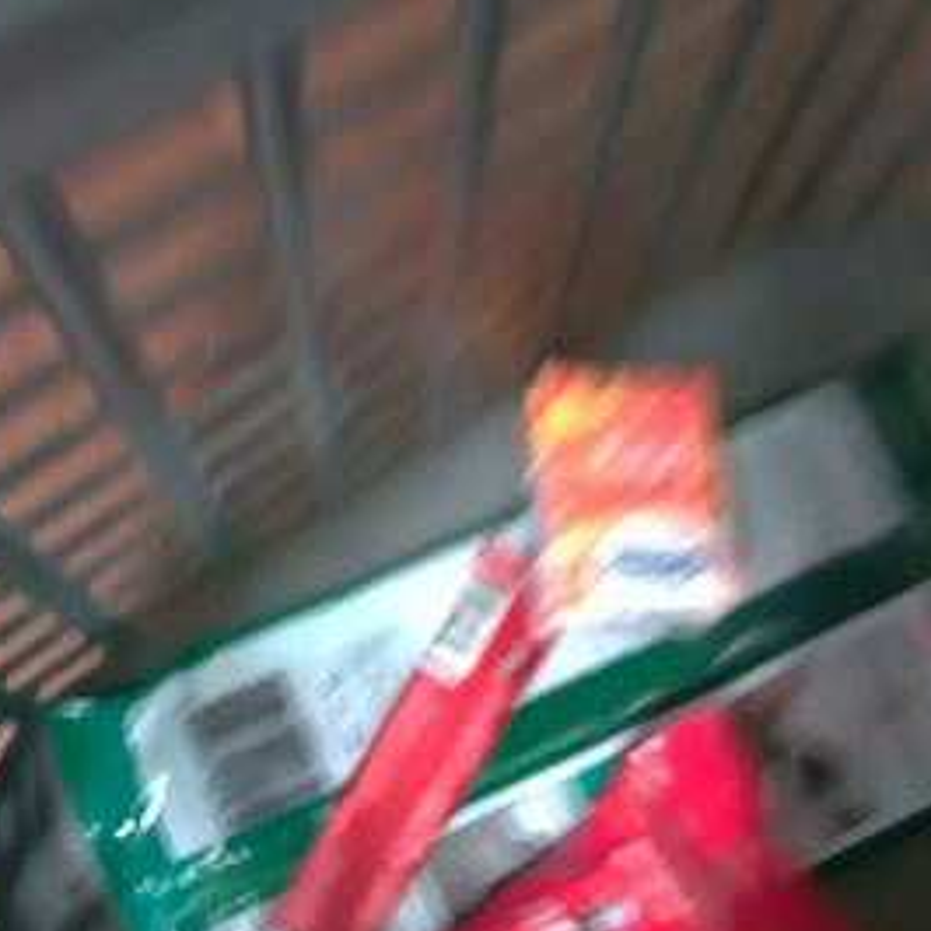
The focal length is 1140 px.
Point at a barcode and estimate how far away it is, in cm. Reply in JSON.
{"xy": [250, 726], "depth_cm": 32.6}
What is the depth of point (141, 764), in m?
0.32
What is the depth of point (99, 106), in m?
0.14
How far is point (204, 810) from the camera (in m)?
0.32
